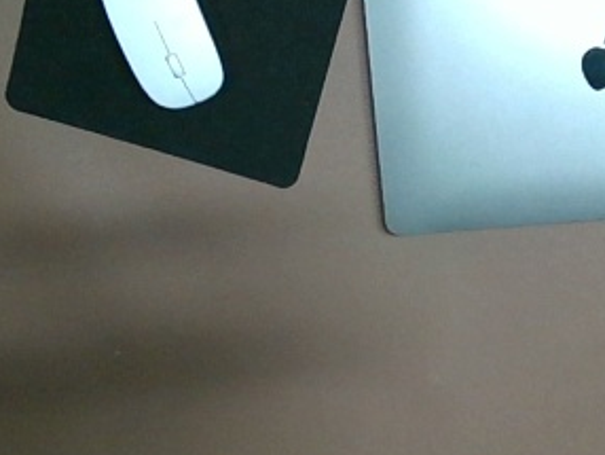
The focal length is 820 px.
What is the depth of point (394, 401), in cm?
59.2
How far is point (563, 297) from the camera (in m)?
0.57
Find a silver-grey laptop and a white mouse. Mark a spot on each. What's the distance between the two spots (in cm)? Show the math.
Silver-grey laptop: at (589, 58), depth: about 53.5 cm
White mouse: at (153, 7), depth: about 52.0 cm
Offset in the image plane: about 28.2 cm
Depth offset = 53.5 - 52.0 = 1.5 cm
Total distance = sqrt(offset in the image plane^2 + depth offset^2) = sqrt(28.2^2 + 1.5^2) = 28.2 cm
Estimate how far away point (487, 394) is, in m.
0.59
